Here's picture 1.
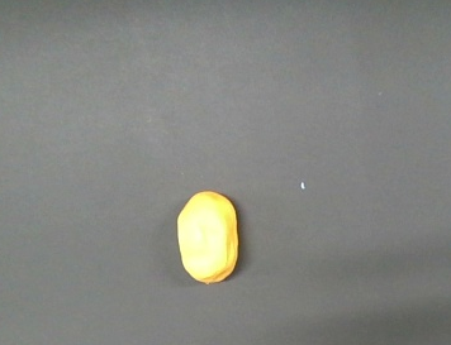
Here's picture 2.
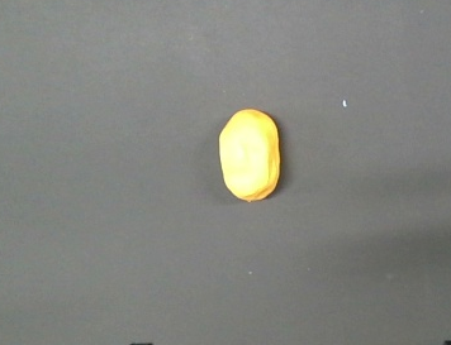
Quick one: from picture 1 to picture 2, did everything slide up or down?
Up
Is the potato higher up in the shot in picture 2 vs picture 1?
Yes
